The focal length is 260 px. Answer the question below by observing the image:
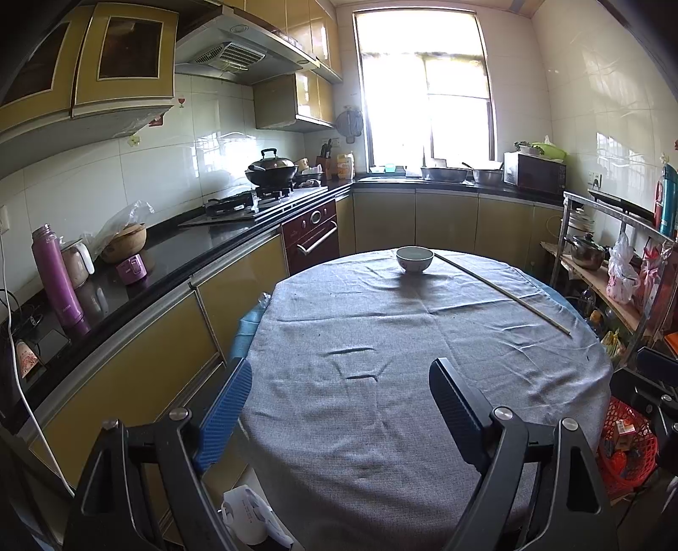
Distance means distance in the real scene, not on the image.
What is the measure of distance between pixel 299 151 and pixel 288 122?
2.162 ft

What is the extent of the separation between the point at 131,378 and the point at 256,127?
65.48 inches

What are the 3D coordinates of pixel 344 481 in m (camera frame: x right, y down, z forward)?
(0.007, 0.233, 0.260)

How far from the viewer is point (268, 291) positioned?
2.783ft

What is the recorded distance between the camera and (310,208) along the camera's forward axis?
1099 mm

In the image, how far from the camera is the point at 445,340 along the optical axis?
47.9cm

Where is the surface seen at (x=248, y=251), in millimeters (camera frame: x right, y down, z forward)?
(-264, -117, 730)

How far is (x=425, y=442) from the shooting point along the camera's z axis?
0.978 ft

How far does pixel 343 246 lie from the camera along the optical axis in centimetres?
158.7

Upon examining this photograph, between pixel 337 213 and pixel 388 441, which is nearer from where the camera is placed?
pixel 388 441

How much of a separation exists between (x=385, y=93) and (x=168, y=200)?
75.86 inches

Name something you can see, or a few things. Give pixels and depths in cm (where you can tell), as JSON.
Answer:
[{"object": "lidded wok", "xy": [271, 170], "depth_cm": 118.8}, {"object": "bright window", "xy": [424, 98]}, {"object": "purple flask", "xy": [57, 280]}]

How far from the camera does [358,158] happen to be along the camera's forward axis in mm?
2057

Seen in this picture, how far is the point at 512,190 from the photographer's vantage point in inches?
54.82

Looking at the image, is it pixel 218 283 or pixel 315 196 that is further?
pixel 315 196

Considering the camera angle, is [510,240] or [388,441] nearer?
[388,441]

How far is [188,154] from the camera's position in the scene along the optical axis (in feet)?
3.249

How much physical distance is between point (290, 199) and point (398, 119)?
152.2 centimetres
